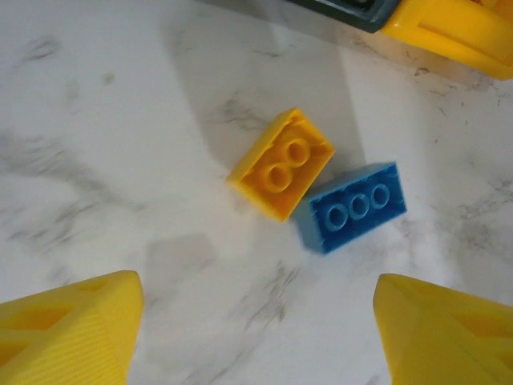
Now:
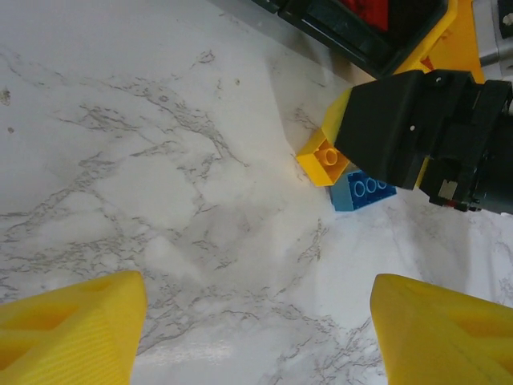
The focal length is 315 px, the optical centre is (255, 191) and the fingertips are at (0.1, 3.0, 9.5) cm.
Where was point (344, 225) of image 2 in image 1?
[324, 263]
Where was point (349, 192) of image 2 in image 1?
[317, 226]
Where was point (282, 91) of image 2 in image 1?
[197, 79]
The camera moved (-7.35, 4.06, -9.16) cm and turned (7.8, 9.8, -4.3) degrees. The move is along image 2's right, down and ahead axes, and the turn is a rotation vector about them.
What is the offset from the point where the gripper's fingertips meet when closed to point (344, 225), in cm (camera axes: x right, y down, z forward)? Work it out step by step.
In image 1: (324, 263)
Lens distortion: small
Without the rotation = (324, 263) rotated by (-7.8, -9.8, 4.3) degrees = (263, 311)
Parallax in y = 311 - 225 = 86 px
Pixels from centre = 311 - 191 = 120 px
Depth = (focal length × move down - pixels from centre × move ahead) / parallax = (315 × 4.06 - 120 × (-9.16)) / 86 = (1278.9 - (-1099.2)) / 86 = 2378.1 / 86 = 27.7 cm
Right of the camera = (x - centre x) × depth / focal length = (344 - 255) × 27.7 / 315 = 7.8 cm
Down from the camera = (y - centre y) × depth / focal length = (225 - 191) × 27.7 / 315 = 3.0 cm
Offset = (right, down, depth) - fingertips = (7.8, 3.0, 27.7) - (0.1, 3.0, 9.5) = (7.7, 0.0, 18.2) cm
Would closing now pinch that exact spot? no
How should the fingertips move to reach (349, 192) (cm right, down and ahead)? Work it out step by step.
In image 1: (317, 226)
Lens distortion: small
Without the rotation = (317, 226) rotated by (-7.8, -9.8, 4.3) degrees = (259, 272)
Parallax in x = 259 - 349 = -90 px
Pixels from centre = 259 - 255 = 4 px
Depth = (focal length × move right - pixels from centre × move ahead) / parallax = (315 × (-7.35) - 4 × (-9.16)) / (-90) = (-2315.25 - (-36.64)) / (-90) = -2278.61 / (-90) = 25.3 cm
Right of the camera = (x - centre x) × depth / focal length = (349 - 255) × 25.3 / 315 = 7.5 cm
Down from the camera = (y - centre y) × depth / focal length = (192 - 191) × 25.3 / 315 = 0.1 cm
Offset = (right, down, depth) - fingertips = (7.5, 0.1, 25.3) - (0.1, 3.0, 9.5) = (7.4, -2.9, 15.8) cm
Would closing now pinch that exact spot? no
